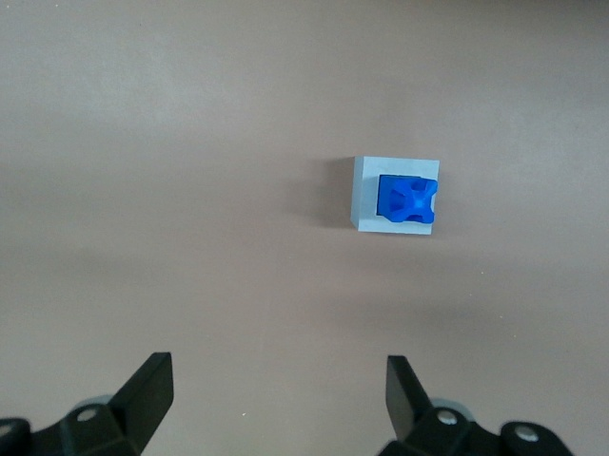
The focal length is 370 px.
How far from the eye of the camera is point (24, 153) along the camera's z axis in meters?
0.493

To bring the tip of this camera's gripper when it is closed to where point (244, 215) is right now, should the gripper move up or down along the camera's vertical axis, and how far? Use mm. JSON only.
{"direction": "up", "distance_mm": 72}

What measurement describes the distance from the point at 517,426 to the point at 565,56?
0.568 meters

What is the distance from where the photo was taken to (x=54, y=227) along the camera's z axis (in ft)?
1.685

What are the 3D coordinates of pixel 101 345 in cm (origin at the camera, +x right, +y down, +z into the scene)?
(-31.4, 17.7, 55.0)

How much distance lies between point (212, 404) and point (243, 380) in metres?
0.065

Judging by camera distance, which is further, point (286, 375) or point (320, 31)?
point (286, 375)

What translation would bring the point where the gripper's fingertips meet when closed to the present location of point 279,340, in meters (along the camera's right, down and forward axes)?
(-0.035, 0.118, 0.403)

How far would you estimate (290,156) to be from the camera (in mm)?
504

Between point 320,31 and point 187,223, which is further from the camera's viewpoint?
point 187,223

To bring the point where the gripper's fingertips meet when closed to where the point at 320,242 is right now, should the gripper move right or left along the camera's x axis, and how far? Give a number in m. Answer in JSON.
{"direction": "right", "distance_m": 0.026}

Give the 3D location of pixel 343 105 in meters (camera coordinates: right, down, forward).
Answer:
(0.047, -0.166, 0.494)

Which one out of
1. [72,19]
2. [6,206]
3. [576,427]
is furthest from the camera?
[576,427]

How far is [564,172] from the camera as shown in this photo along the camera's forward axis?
1.707ft

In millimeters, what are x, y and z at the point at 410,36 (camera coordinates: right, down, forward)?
(134, -253, 479)

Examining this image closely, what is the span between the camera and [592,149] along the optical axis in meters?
0.515

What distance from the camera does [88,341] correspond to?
0.548 m

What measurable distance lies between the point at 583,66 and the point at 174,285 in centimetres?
64.7

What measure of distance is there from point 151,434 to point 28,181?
52.2cm

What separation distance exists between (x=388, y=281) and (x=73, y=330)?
1.562 ft

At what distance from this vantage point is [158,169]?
0.502 meters

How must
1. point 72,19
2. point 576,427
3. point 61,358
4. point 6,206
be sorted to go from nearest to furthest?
point 72,19, point 6,206, point 61,358, point 576,427

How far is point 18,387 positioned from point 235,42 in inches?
23.88

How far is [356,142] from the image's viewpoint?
50.3cm

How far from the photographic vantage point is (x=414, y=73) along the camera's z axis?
0.488 metres

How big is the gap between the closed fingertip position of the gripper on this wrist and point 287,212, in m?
0.373
